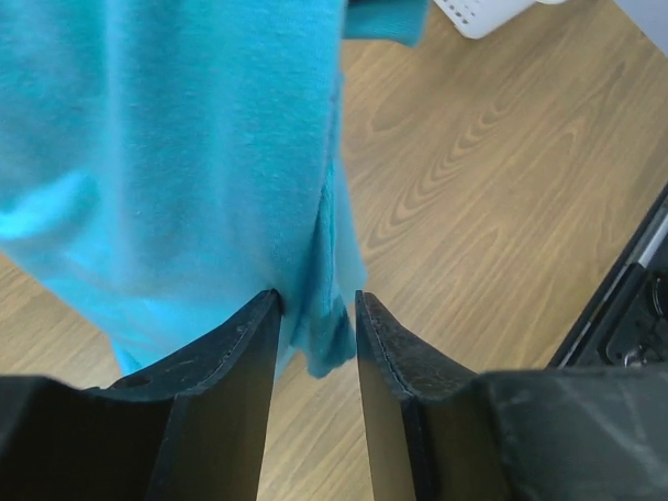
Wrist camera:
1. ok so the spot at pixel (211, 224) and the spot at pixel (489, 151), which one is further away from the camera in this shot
The spot at pixel (489, 151).
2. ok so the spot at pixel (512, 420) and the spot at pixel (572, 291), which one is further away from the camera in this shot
The spot at pixel (572, 291).
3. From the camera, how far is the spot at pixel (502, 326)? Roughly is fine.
0.38 metres.
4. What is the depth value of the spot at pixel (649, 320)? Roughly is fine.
0.41 metres.
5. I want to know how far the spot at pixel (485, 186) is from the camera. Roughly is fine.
0.40 metres.
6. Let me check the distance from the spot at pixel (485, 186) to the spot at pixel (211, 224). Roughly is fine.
0.33 metres.
